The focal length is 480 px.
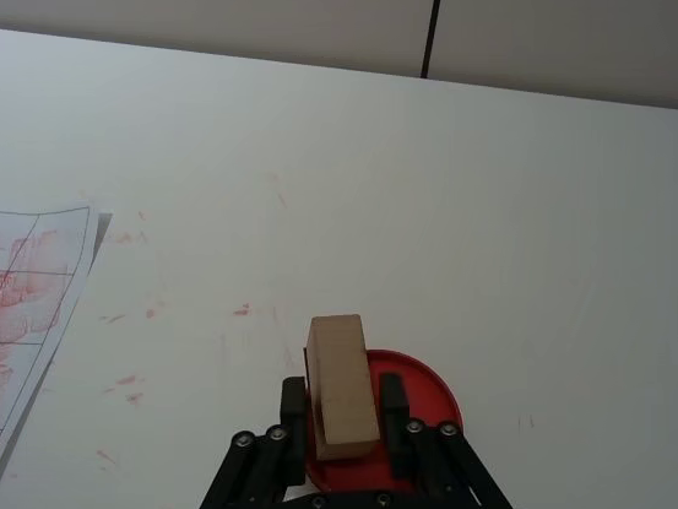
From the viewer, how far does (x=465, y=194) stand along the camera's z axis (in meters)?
0.292

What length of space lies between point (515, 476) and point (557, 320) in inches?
3.32

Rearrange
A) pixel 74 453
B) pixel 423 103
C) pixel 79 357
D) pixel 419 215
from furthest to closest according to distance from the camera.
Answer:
pixel 423 103 > pixel 419 215 > pixel 79 357 > pixel 74 453

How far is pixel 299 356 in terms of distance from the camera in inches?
8.72

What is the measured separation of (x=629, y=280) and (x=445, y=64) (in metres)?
0.205

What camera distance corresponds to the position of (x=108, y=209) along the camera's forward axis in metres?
0.272

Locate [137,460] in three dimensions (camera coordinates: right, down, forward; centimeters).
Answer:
(-8.0, 8.3, 18.8)

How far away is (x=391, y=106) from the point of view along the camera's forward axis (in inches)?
13.44

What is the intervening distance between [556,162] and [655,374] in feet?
0.475

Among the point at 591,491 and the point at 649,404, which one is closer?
the point at 591,491

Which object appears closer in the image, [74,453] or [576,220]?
[74,453]

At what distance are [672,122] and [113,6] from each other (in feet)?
1.391

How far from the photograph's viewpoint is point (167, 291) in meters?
0.241

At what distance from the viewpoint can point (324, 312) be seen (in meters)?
0.238

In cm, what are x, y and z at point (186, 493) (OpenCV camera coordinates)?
(-5.9, 9.2, 18.1)

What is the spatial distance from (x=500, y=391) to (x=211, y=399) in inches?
5.07

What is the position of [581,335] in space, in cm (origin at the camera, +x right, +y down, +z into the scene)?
(12.0, 4.0, 23.8)

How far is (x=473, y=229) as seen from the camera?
0.905ft

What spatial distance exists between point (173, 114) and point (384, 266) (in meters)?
0.179

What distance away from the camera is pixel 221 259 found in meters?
0.256

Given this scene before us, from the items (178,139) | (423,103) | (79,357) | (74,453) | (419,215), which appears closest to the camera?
(74,453)

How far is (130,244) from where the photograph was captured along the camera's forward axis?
0.259m

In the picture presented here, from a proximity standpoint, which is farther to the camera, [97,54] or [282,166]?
[97,54]
